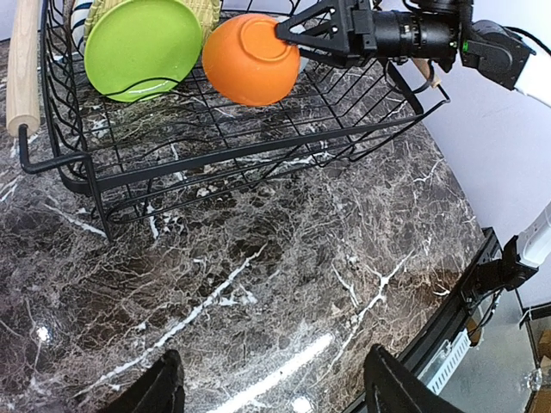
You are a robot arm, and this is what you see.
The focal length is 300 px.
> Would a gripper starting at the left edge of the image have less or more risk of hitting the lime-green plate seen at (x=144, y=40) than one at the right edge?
More
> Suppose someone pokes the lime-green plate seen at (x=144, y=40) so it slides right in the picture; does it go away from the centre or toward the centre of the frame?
Toward the centre
